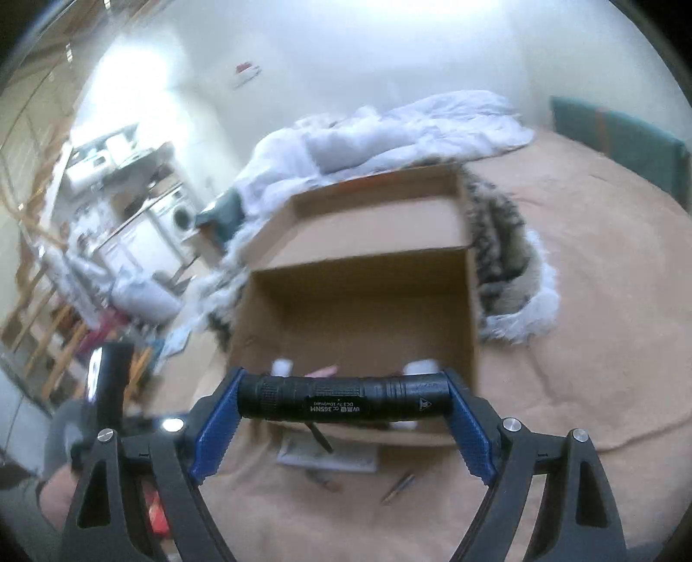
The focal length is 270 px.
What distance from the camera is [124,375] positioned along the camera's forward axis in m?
0.148

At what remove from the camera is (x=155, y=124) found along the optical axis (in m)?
2.071

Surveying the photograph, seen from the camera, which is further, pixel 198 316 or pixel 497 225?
pixel 198 316

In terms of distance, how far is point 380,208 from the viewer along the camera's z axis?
0.387 m

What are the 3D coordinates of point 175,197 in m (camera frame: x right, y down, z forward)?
(-1.951, -1.184, 2.461)

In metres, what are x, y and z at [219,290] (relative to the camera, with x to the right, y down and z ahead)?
(-0.238, -0.018, 0.471)

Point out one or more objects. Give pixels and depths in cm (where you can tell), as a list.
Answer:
- black flashlight (341, 400): 9.9 cm
- tan blanket (584, 324)
- open cardboard box (359, 302): 38.3 cm

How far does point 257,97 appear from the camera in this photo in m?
1.331

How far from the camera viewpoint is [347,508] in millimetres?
224

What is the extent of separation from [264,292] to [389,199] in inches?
9.51

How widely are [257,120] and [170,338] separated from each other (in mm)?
1615

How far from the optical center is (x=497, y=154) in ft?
2.704

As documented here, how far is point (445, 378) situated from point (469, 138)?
109.8cm

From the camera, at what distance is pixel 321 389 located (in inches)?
4.00

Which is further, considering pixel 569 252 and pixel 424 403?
pixel 569 252

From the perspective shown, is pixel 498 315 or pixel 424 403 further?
pixel 498 315

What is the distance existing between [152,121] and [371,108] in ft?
9.182

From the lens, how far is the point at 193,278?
224.7cm
